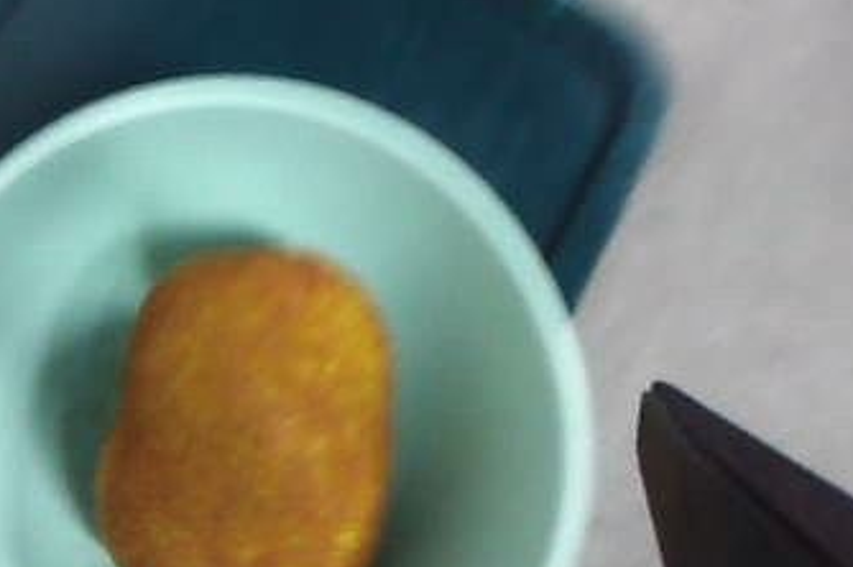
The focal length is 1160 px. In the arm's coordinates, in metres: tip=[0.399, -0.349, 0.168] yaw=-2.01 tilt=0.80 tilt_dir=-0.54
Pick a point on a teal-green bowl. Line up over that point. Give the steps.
Teal-green bowl: pixel (481, 300)
Where the gripper would land: (254, 528)
Error right in the picture ≈ 0.045 m
Error up in the picture ≈ 0.043 m
Picture right, in the arm's axes = (cos(yaw), sin(yaw)) = (cos(-2.01), sin(-2.01)) = (-0.425, -0.905)
Picture up, in the arm's axes = (-sin(yaw), cos(yaw)) = (0.905, -0.425)
Move = error right · picture right + error up · picture up = 0.045 · (-0.425, -0.905) + 0.043 · (0.905, -0.425) = (0.020, -0.059) m
New position = tip + move = (0.399, -0.349) + (0.020, -0.059) = (0.419, -0.408) m
Length of the move = √(0.020² + (-0.059)²) = 0.062 m
Lined up before moving (within 0.02 m)? 0.062 ≥ 0.02, so no
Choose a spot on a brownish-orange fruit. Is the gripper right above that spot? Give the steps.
Brownish-orange fruit: pixel (241, 430)
Where the gripper would land: (254, 528)
Error right in the picture ≈ -0.003 m
Error up in the picture ≈ 0.016 m
Picture right, in the arm's axes = (cos(yaw), sin(yaw)) = (cos(-2.01), sin(-2.01)) = (-0.425, -0.905)
Picture up, in the arm's axes = (-sin(yaw), cos(yaw)) = (0.905, -0.425)
Move = error right · picture right + error up · picture up = -0.003 · (-0.425, -0.905) + 0.016 · (0.905, -0.425) = (0.016, -0.004) m
New position = tip + move = (0.399, -0.349) + (0.016, -0.004) = (0.415, -0.353) m
Length of the move = √(0.016² + (-0.004)²) = 0.016 m
Lined up (within 0.02 m)? 0.016 < 0.02, so yes
